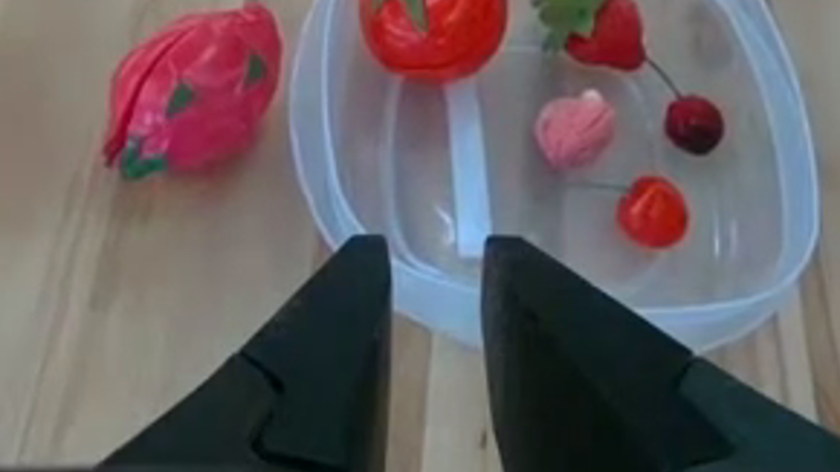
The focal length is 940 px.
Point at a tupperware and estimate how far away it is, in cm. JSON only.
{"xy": [548, 114], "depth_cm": 34.8}
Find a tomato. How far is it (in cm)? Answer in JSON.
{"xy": [430, 4], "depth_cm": 30.3}
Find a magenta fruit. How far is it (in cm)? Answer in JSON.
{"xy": [192, 88], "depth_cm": 30.1}
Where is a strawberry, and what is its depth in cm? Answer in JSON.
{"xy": [598, 21], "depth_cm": 35.0}
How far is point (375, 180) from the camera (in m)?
0.34
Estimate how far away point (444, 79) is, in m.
0.32
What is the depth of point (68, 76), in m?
0.35
